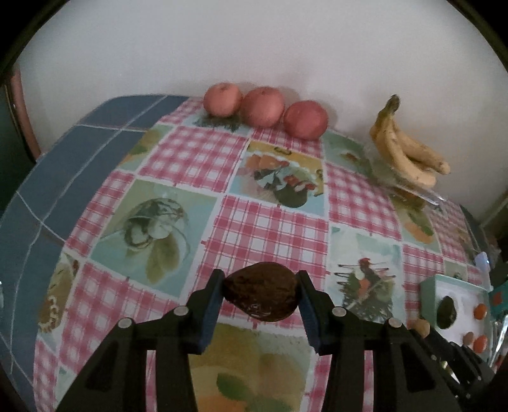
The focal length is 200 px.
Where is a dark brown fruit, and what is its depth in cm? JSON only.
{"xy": [263, 289], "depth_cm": 9.4}
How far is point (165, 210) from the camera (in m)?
0.20
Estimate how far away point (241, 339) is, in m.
0.14
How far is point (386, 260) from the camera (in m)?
0.21
